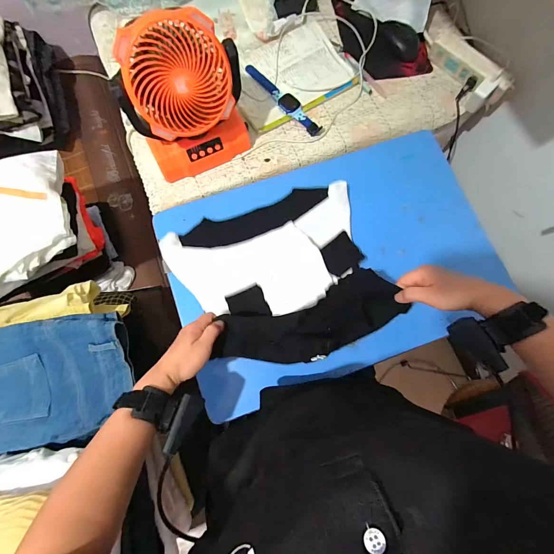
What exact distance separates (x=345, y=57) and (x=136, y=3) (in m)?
0.462

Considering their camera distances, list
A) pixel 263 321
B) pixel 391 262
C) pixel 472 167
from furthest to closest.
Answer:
pixel 472 167 > pixel 391 262 > pixel 263 321

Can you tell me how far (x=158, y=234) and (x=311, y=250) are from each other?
0.283 m

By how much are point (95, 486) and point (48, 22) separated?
131.6cm

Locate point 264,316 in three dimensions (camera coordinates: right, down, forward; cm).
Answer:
(-1.8, 5.7, 43.1)

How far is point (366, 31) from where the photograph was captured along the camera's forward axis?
2.302ft

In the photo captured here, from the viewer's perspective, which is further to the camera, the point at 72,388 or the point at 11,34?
the point at 11,34

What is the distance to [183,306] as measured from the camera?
52.9 centimetres

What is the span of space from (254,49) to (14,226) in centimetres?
62.8

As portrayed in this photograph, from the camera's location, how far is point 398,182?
0.579 meters

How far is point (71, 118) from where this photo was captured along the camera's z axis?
1.006 metres

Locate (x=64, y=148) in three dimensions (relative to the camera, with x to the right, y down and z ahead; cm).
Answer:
(-69.3, -41.9, 95.9)

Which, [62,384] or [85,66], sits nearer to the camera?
[62,384]

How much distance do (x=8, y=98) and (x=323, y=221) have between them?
887 mm

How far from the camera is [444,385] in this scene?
3.733 feet

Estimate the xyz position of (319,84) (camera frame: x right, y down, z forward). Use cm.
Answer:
(9.4, -43.0, 65.7)

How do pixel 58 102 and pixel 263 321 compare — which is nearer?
pixel 263 321

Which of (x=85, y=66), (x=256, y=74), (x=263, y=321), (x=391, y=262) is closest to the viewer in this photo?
(x=263, y=321)

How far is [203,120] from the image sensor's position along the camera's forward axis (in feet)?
1.621

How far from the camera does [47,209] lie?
0.568m

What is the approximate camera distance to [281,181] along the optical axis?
23.62 inches

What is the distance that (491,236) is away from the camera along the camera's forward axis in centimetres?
83.3

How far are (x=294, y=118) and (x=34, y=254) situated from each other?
1.920 feet
